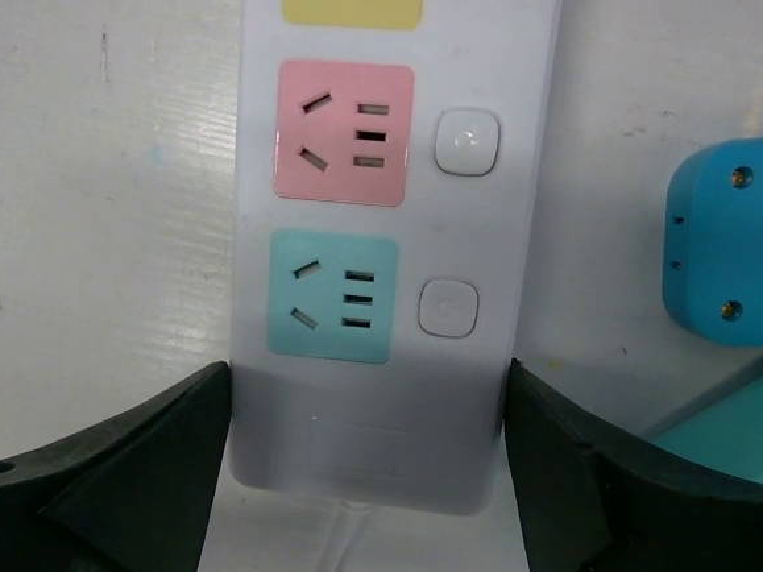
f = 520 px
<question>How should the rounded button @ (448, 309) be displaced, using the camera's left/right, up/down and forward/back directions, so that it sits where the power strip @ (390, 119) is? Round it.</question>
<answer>Left 1 centimeter, up 4 centimeters, back 1 centimeter</answer>
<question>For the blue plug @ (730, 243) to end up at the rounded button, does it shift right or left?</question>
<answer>Left</answer>
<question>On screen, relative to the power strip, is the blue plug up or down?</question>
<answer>Down</answer>
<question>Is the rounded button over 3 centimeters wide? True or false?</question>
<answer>False</answer>
